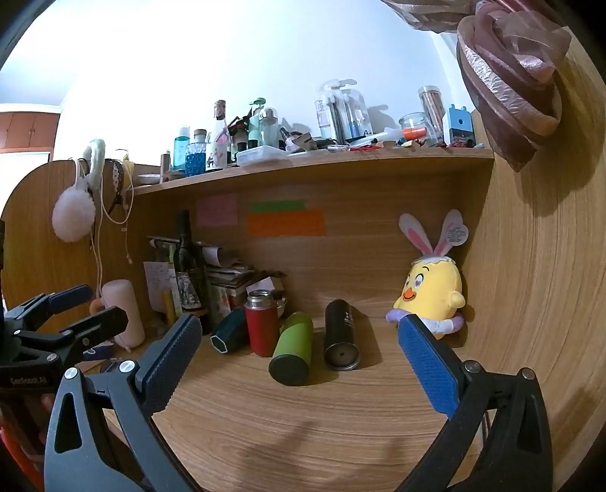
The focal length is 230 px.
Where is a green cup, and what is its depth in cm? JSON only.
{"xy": [289, 366], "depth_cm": 33.6}
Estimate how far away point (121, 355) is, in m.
0.375
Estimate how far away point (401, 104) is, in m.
0.469
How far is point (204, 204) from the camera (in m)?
0.660
